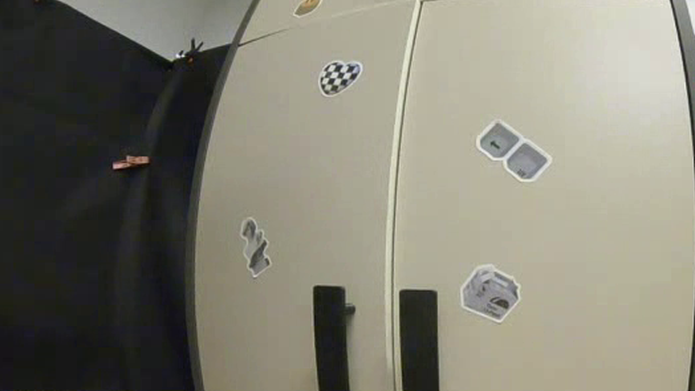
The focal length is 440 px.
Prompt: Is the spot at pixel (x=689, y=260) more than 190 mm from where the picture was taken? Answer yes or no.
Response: yes

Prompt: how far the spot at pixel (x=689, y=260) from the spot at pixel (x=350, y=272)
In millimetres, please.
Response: about 284 mm

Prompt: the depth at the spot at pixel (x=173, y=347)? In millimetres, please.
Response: about 769 mm

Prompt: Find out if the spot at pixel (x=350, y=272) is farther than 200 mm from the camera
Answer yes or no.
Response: yes

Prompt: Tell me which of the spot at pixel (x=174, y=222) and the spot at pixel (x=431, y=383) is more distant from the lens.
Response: the spot at pixel (x=174, y=222)

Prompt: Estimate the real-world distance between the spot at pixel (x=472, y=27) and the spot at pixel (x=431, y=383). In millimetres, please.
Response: about 356 mm

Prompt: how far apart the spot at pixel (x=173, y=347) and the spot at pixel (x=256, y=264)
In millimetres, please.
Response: about 519 mm

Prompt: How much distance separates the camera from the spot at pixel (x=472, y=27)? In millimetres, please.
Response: about 367 mm

